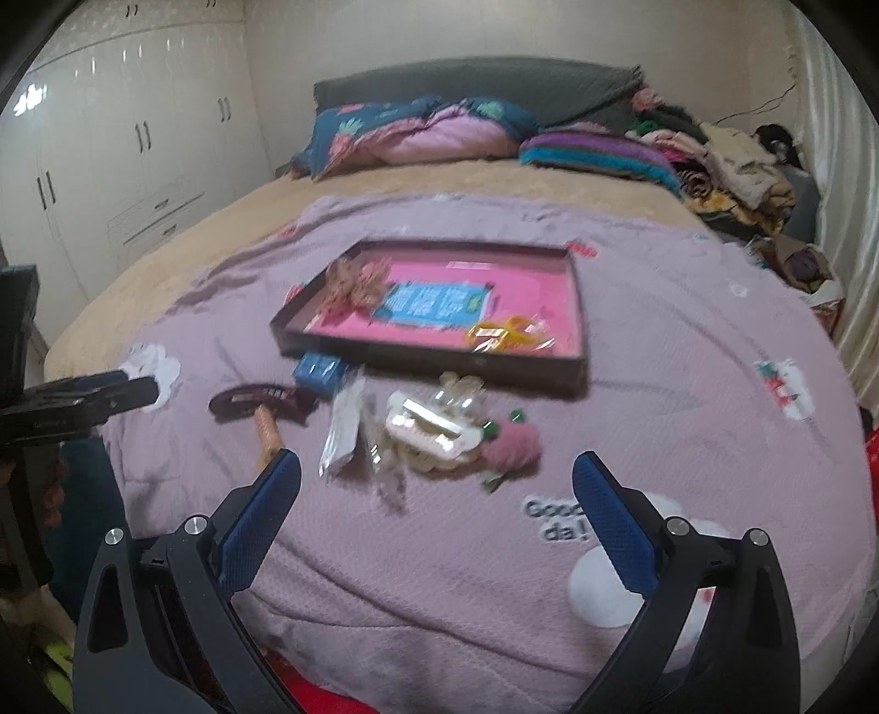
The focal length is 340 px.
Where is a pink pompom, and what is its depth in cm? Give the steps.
Position in the image: (514, 450)
Edges: (481, 454), (539, 436)
Size in the image = √((539 − 481)² + (454 − 436)²) = 61 px
Real size ≈ 4.1 cm
Depth = focal length × real size ÷ size in the image = 340 × 4.1 ÷ 61 = 22.9 cm
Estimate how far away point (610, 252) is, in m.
0.456
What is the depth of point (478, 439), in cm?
22.3
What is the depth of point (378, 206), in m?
0.685
